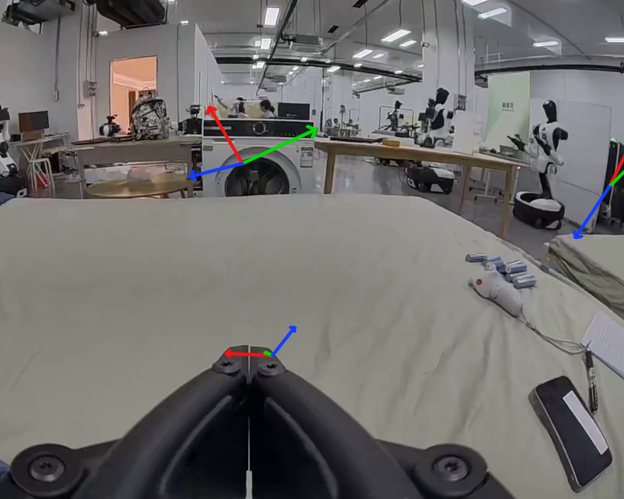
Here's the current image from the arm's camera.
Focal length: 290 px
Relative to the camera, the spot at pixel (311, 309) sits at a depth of forty-five centimetres.
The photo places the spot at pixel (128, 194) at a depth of one hundred forty-four centimetres.
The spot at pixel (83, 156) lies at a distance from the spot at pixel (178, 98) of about four hundred ninety-two centimetres.
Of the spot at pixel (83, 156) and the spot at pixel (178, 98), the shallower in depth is the spot at pixel (83, 156).
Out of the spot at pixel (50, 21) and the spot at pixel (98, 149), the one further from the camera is the spot at pixel (50, 21).
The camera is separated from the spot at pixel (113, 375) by twenty-seven centimetres.
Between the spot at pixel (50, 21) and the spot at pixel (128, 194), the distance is six hundred seven centimetres.
